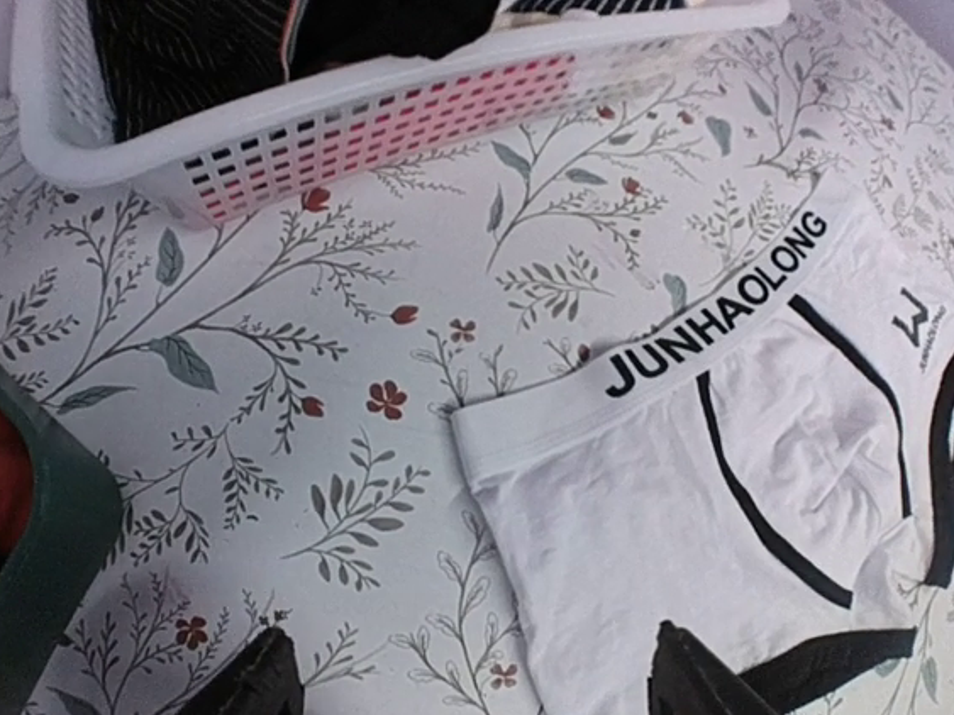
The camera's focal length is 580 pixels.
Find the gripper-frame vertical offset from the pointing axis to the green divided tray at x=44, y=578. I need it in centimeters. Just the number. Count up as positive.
-3.7

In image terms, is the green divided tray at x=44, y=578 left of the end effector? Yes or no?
Yes.

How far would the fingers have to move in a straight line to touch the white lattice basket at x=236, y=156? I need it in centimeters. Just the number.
17.9

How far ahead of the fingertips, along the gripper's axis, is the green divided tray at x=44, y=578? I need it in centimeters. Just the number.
3.8

